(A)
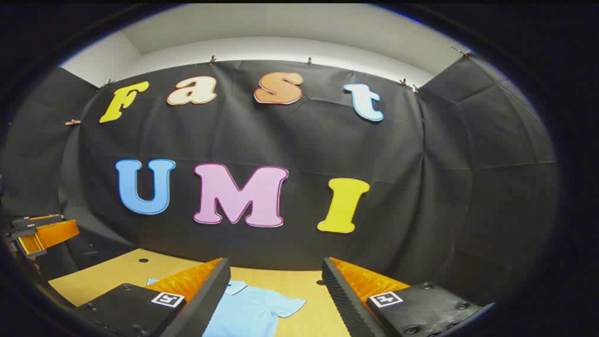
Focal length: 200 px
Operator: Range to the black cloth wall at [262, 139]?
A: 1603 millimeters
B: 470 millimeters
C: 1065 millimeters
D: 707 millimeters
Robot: D
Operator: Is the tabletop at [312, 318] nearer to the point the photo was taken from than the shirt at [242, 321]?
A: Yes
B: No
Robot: B
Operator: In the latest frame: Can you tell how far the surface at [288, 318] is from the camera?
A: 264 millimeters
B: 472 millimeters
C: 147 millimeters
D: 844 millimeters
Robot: B
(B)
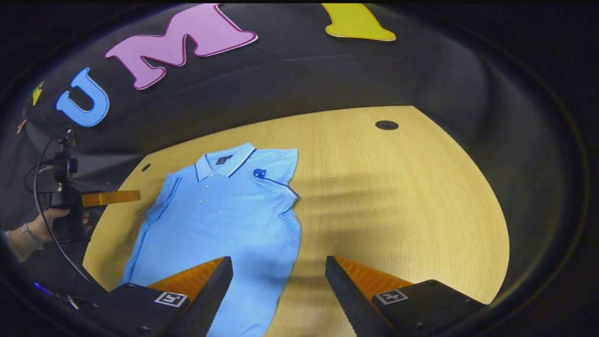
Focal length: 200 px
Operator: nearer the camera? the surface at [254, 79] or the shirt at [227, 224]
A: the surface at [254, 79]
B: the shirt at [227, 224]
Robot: B
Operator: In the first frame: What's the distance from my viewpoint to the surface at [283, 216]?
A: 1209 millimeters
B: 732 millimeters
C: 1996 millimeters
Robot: B
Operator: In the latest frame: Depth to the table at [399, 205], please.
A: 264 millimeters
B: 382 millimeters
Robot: A
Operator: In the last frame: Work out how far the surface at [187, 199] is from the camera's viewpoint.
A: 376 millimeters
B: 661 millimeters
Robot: A
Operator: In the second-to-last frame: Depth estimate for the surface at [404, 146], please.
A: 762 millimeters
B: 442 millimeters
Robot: A
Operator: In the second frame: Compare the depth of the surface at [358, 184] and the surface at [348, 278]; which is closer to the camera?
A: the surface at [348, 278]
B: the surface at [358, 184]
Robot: A
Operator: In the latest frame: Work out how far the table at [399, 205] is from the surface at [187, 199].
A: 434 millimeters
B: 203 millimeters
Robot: A
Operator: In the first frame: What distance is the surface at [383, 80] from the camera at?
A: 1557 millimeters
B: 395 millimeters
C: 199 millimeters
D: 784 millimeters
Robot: D
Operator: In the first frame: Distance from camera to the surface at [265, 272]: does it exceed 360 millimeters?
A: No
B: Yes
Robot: B
